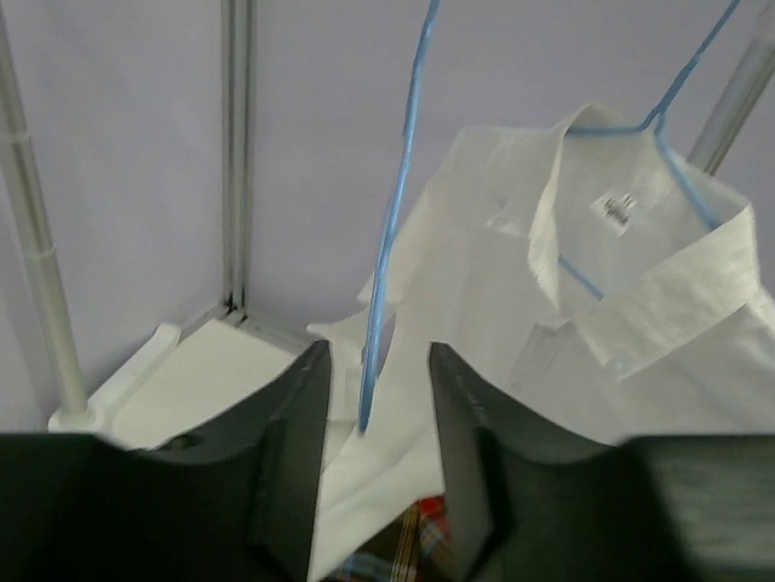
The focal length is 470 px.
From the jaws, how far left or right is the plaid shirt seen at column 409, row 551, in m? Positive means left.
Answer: -0.022
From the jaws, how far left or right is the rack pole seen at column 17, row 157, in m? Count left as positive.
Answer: +0.279
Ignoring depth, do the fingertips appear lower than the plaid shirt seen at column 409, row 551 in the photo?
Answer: no
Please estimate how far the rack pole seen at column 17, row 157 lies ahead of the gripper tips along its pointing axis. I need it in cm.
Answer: 22.3
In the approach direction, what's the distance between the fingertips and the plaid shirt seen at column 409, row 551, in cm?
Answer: 2.9
